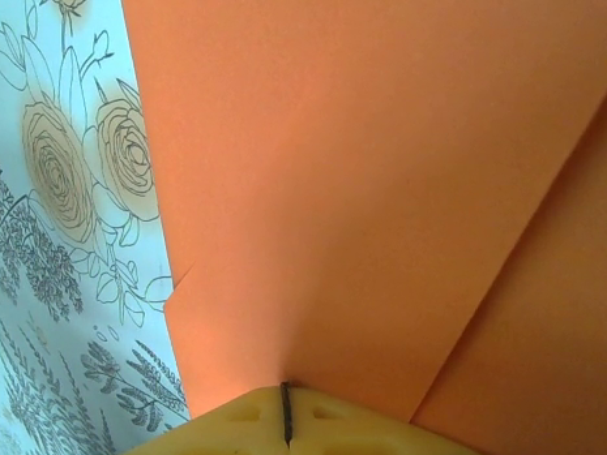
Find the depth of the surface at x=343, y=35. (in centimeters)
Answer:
6 cm, roughly.
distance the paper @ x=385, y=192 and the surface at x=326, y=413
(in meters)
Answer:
Estimated: 0.04 m.
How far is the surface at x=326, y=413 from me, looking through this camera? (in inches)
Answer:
Maybe 3 in.
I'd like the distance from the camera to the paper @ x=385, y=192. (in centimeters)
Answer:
Looks like 6 cm.
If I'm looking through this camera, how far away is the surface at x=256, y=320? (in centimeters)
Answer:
9 cm or so.
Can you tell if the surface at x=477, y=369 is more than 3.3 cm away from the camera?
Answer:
Yes.
